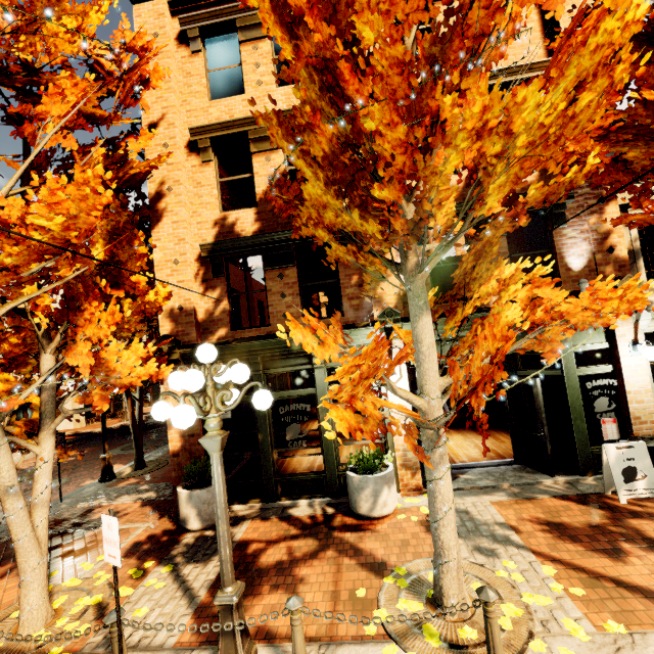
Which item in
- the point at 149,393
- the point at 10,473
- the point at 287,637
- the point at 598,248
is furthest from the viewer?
the point at 149,393

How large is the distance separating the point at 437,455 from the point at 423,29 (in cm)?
992

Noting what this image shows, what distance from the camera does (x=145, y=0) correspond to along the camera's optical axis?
347 inches

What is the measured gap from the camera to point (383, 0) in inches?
122

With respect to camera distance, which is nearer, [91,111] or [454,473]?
[91,111]

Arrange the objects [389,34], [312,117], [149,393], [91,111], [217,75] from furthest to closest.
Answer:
[149,393], [217,75], [91,111], [312,117], [389,34]

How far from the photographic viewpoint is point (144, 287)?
20.0 feet

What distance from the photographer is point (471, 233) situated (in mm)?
6254

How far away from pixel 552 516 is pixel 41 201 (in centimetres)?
895

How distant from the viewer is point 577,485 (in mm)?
6871

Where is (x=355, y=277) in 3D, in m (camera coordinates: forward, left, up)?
(7.82, -0.67, 1.19)

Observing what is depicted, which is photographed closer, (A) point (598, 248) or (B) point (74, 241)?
(B) point (74, 241)

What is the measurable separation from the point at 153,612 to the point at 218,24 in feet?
41.0

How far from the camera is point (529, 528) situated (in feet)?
18.6

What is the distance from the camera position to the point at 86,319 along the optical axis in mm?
4461

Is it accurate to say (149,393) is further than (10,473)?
Yes

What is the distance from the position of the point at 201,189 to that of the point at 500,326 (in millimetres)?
8178

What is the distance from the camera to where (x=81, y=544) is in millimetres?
6973

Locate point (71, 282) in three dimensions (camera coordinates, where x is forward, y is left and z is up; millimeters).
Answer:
(5340, 4180, 726)

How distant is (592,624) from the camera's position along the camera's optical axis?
3.76 metres

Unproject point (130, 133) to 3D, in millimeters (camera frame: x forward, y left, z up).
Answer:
(7227, 4347, 4279)

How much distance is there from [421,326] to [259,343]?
4476 mm

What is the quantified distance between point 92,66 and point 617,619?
1188 centimetres
